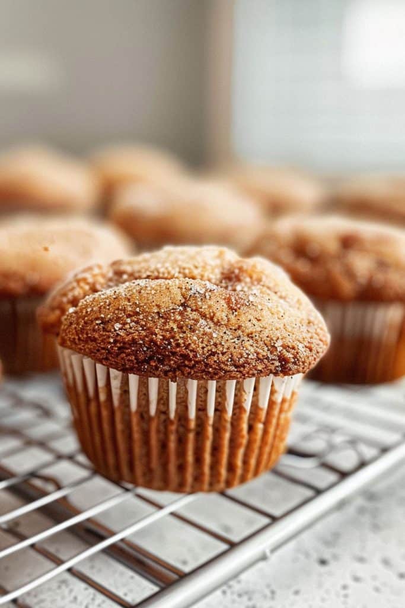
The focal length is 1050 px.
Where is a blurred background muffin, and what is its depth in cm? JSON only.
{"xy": [185, 214], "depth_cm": 47.0}
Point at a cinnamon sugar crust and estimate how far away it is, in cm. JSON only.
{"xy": [189, 317], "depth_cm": 26.6}
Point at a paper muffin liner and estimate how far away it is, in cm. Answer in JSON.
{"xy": [177, 426], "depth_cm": 28.4}
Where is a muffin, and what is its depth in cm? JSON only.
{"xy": [182, 363], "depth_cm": 26.2}
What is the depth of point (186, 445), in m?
0.29
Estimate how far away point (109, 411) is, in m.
0.29
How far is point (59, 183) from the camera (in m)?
0.54
